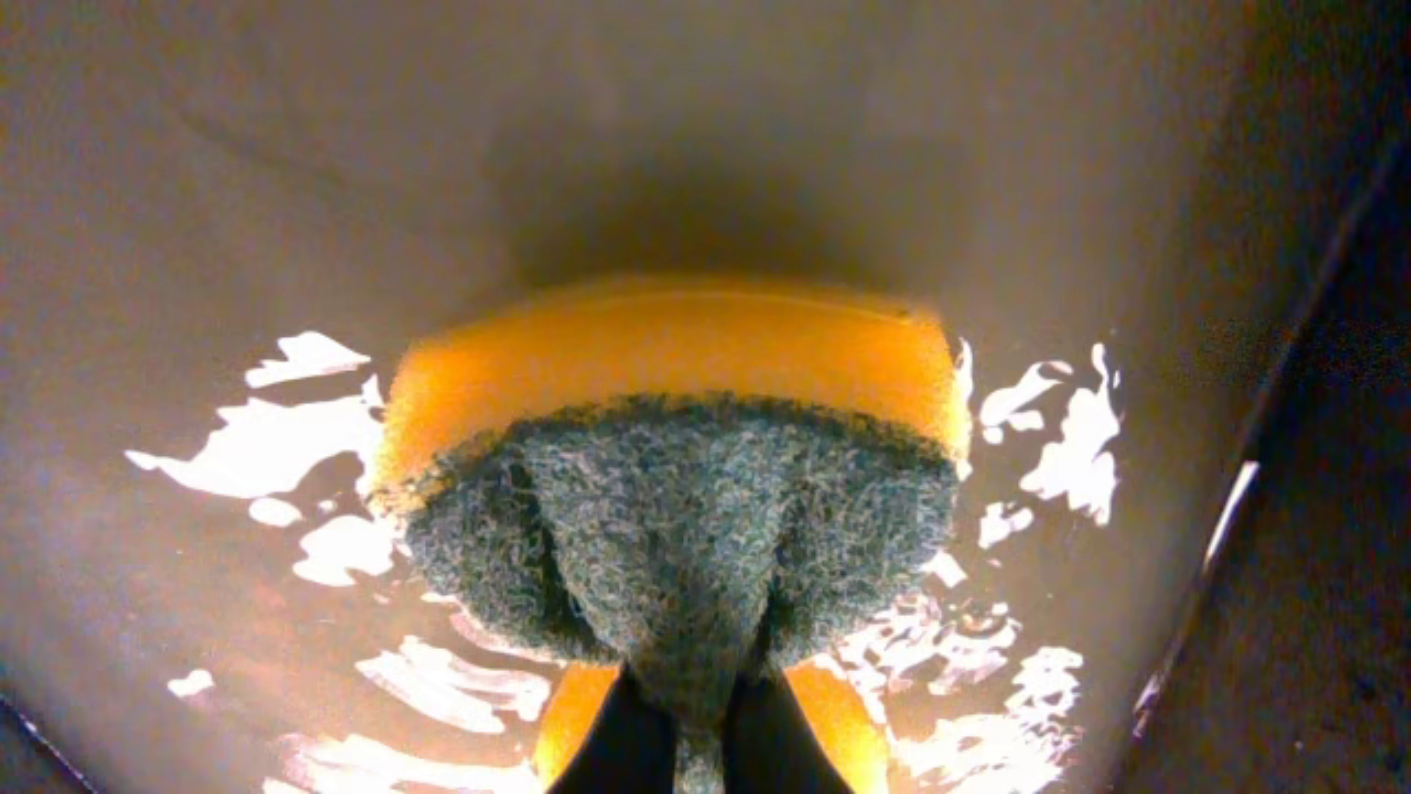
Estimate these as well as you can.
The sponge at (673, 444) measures 0.051 meters across.
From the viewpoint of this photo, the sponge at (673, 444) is 0.062 meters away.
